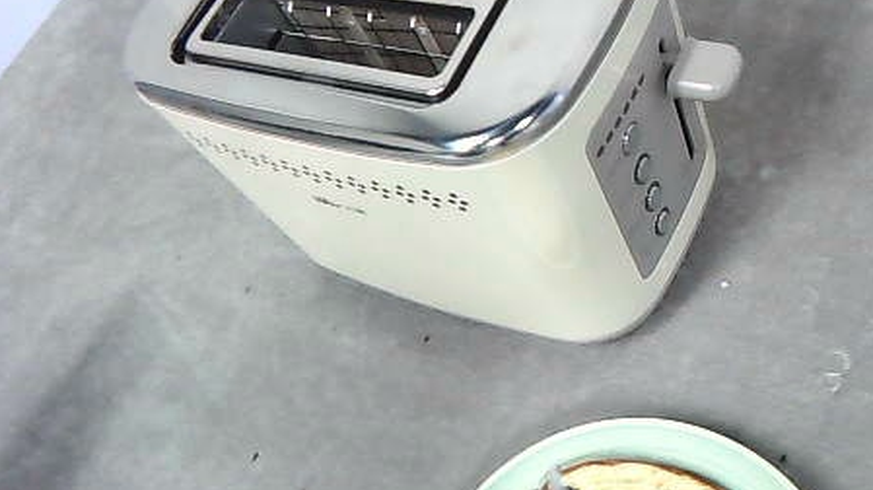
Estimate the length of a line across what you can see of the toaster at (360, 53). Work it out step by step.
True size: about 28.8 cm
Edges: (148, 0), (710, 140)
Size in pixels = sqrt((710 - 148)^2 + (140 - 0)^2) = 579 px
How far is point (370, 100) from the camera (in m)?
0.353
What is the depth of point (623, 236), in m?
0.401
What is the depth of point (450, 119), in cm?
33.3
